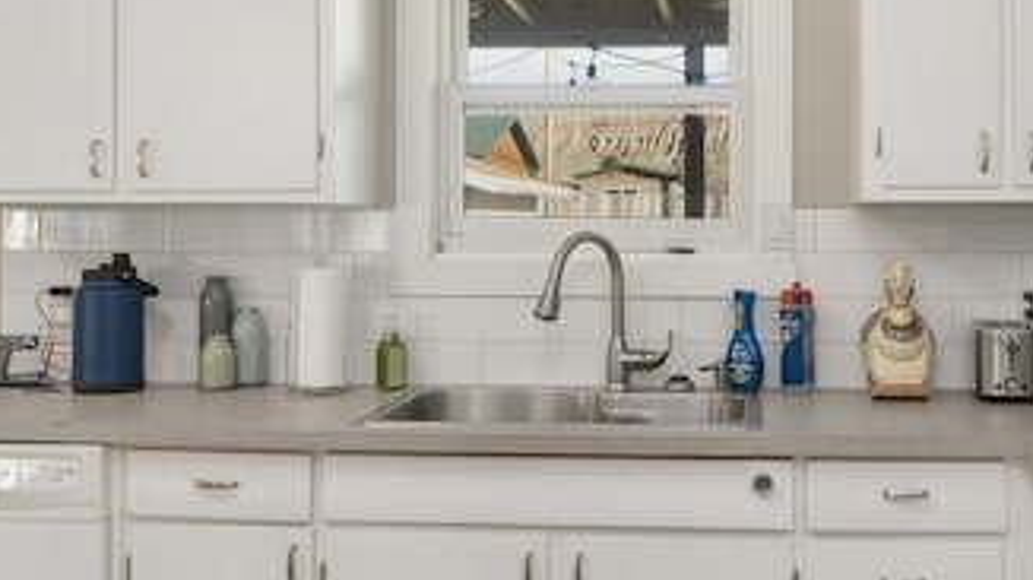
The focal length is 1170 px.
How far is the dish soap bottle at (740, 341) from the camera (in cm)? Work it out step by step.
Opposite edges: (746, 289), (742, 393)
Actual span ≈ 25.7 cm
Span in the image = √((746 − 742)² + (393 − 289)²) = 104 px
Distance from the camera = focal length × actual span / span in the image = 1170 × 25.7 / 104 = 289.1 cm
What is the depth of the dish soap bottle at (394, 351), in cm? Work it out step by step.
Opposite edges: (392, 318), (393, 392)
Actual span ≈ 18.6 cm
Span in the image = √((393 − 392)² + (392 − 318)²) = 74 px
Distance from the camera = focal length × actual span / span in the image = 1170 × 18.6 / 74 = 294.1 cm
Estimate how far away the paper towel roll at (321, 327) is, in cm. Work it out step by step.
Opposite edges: (322, 263), (320, 392)
Actual span ≈ 31.4 cm
Span in the image = √((322 − 320)² + (392 − 263)²) = 129 px
Distance from the camera = focal length × actual span / span in the image = 1170 × 31.4 / 129 = 284.8 cm
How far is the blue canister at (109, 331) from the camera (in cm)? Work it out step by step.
Opposite edges: (116, 252), (114, 393)
Actual span ≈ 34.5 cm
Span in the image = √((116 − 114)² + (393 − 252)²) = 141 px
Distance from the camera = focal length × actual span / span in the image = 1170 × 34.5 / 141 = 286.3 cm
